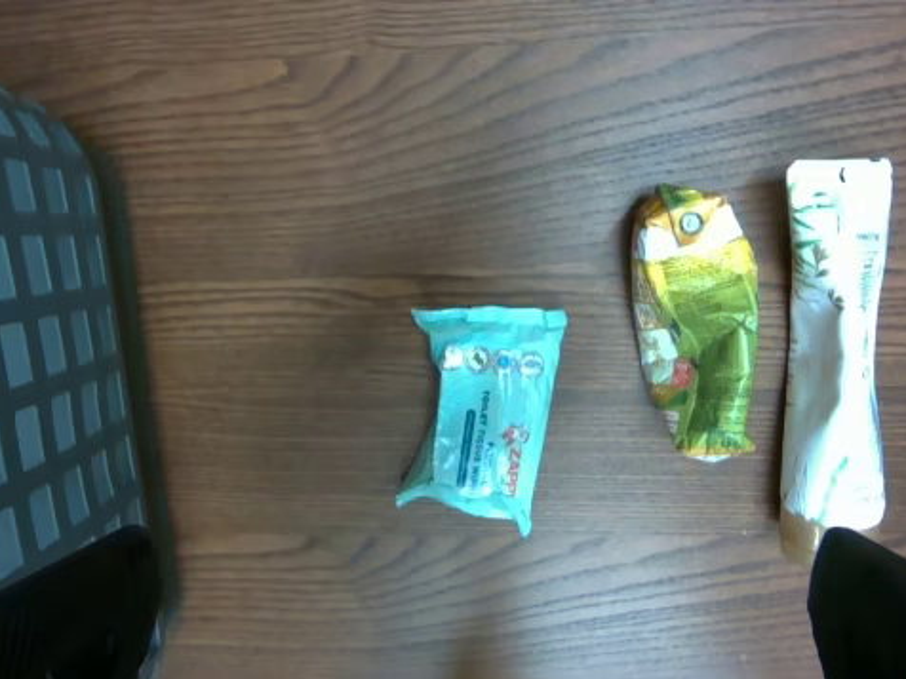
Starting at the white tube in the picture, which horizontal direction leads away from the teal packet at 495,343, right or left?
right
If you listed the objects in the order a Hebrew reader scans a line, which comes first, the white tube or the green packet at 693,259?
the white tube
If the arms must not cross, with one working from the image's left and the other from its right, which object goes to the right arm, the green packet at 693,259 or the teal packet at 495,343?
the green packet
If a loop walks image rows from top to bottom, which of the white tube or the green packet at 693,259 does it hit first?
the green packet
